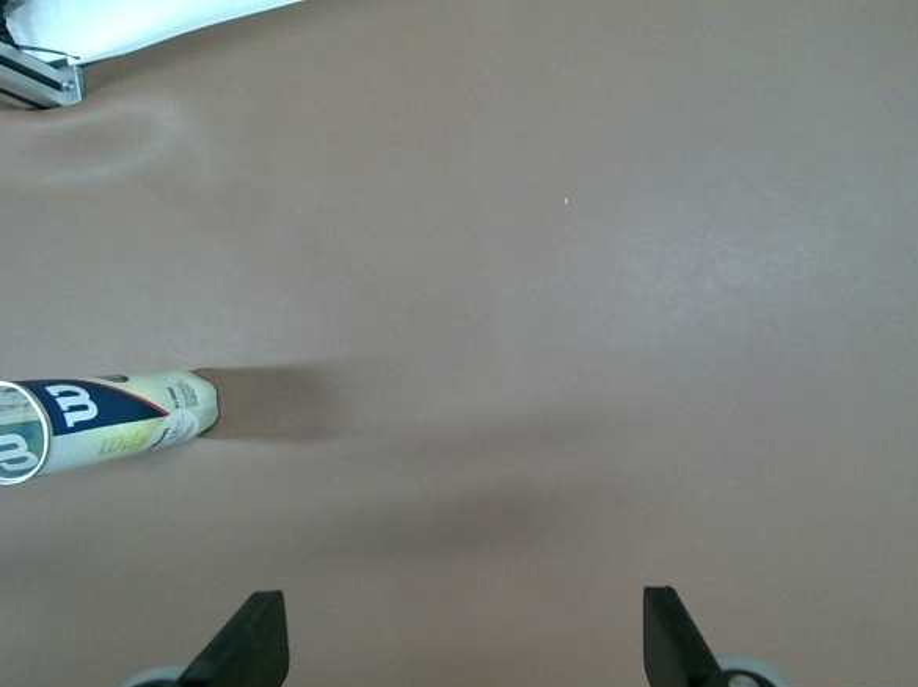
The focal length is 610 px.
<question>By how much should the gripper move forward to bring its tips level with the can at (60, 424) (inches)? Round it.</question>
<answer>11</answer>
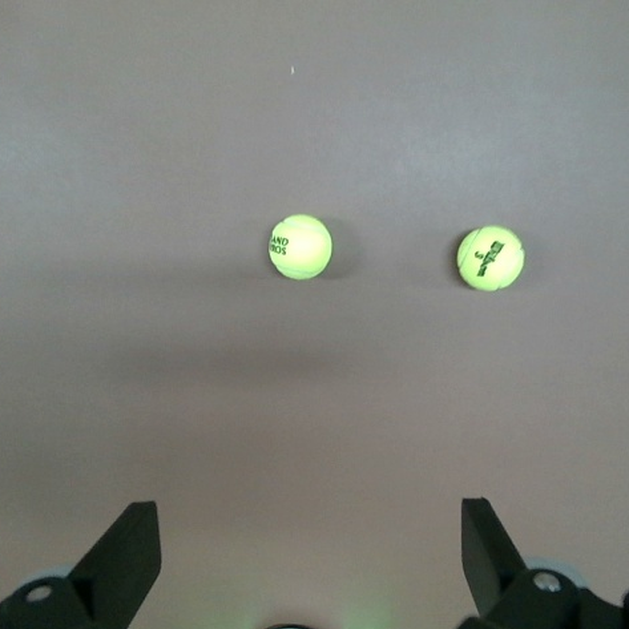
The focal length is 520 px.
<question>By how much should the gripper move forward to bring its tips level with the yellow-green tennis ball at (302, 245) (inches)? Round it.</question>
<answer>15</answer>
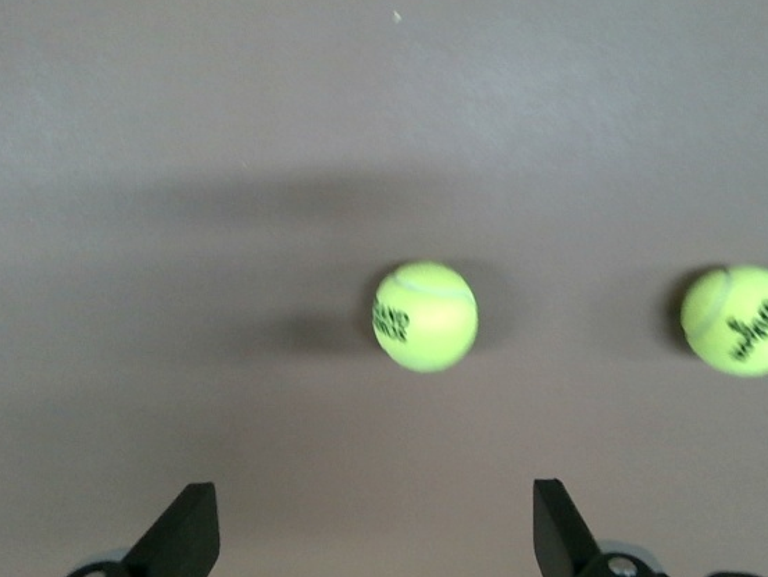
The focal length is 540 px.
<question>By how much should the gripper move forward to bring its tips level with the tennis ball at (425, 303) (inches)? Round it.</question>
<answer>6</answer>
